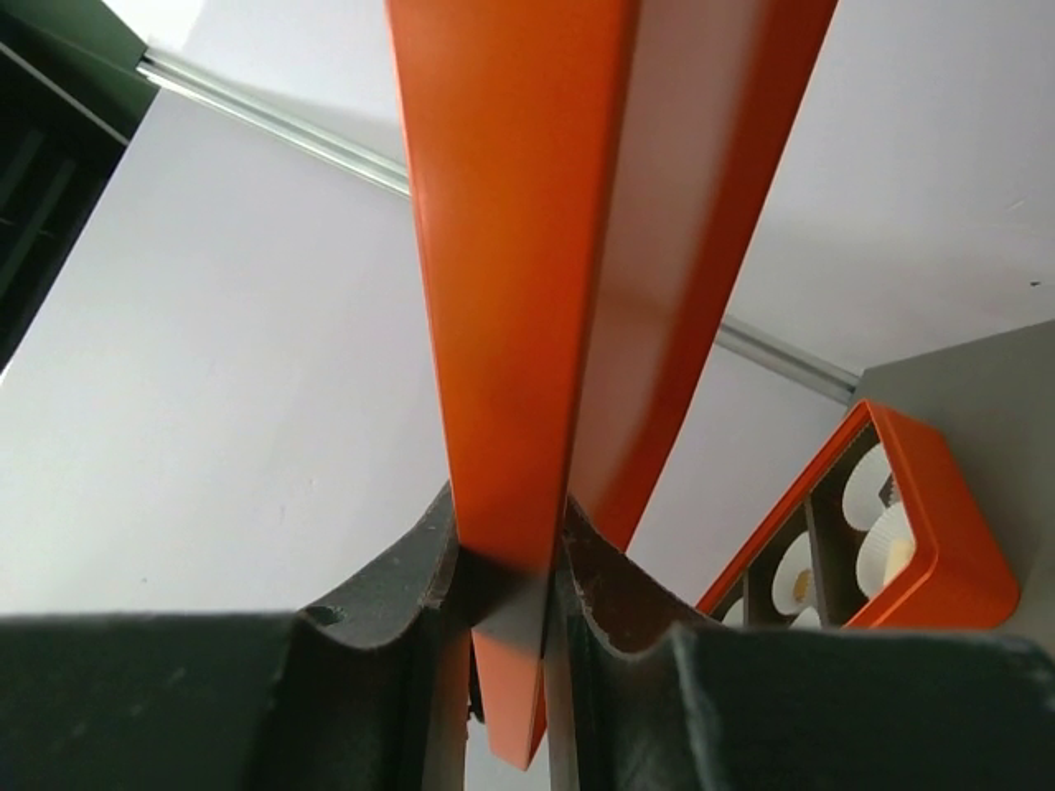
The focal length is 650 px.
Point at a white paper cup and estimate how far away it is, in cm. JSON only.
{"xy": [862, 495], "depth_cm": 51.7}
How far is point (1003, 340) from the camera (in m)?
0.476
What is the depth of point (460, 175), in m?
0.062
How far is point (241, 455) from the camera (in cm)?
78.4
